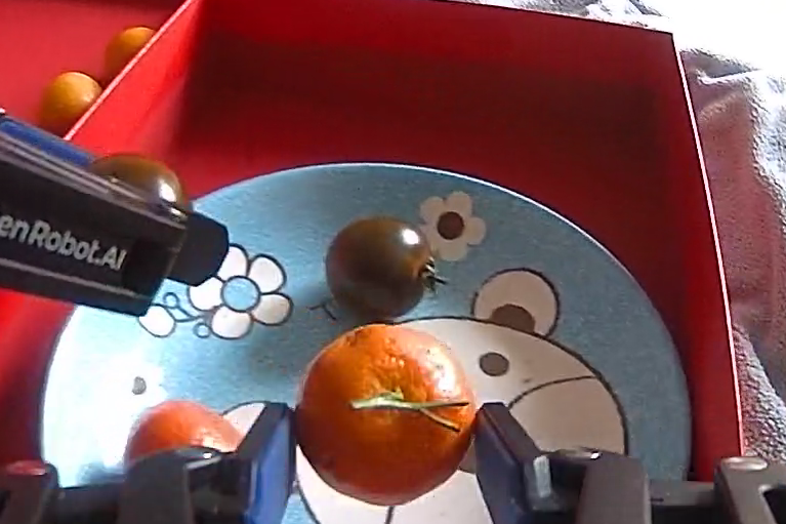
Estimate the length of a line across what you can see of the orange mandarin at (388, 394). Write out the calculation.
Real size ≈ 3.4 cm
Edge pixels: (368, 502), (402, 325)
Size in the image = √((402 − 368)² + (502 − 325)²) = 180 px
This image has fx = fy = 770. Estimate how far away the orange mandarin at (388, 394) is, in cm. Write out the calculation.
Depth = focal length × real size ÷ size in the image = 770 × 3.4 ÷ 180 = 14.5 cm
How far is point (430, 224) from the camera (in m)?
0.299
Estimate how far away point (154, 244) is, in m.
0.131
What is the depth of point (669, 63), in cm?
31.9
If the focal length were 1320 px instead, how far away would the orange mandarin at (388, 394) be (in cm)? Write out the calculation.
Depth = focal length × real size ÷ size in the image = 1320 × 3.4 ÷ 180 = 24.9 cm
